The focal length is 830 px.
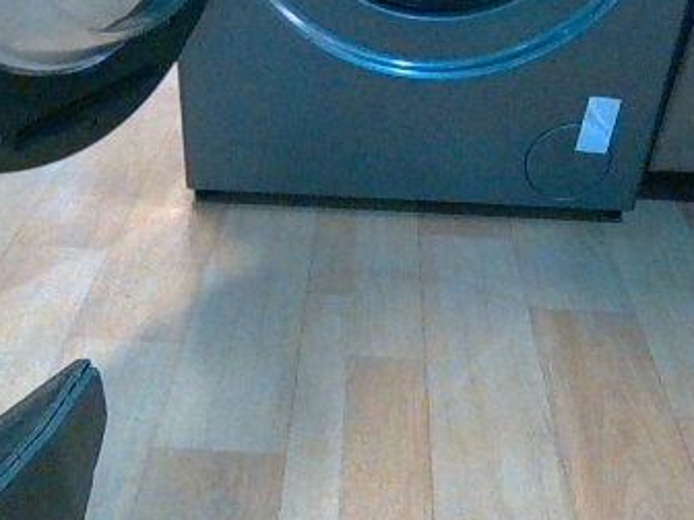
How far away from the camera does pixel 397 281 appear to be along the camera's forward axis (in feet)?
3.36

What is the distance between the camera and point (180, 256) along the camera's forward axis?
3.435 ft

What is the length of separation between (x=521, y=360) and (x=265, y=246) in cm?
35.9

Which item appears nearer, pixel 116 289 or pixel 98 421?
pixel 98 421

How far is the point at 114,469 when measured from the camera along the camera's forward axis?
77.3cm

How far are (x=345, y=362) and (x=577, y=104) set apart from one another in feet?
1.44

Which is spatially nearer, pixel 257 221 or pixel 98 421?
pixel 98 421

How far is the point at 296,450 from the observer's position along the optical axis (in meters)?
0.80

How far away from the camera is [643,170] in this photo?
1.10 m

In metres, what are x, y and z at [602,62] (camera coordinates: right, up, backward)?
(0.310, 0.240, -0.991)

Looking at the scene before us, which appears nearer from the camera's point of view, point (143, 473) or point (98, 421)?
point (98, 421)

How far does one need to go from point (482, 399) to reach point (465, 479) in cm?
11.0

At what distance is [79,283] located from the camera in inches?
39.28

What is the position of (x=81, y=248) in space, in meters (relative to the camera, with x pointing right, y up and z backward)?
(-0.338, 0.015, -1.052)

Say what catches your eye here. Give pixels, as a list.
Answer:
- washing machine [397,112]

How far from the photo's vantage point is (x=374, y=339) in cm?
93.5

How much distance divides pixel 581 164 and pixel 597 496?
0.47 meters

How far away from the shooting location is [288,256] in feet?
3.46
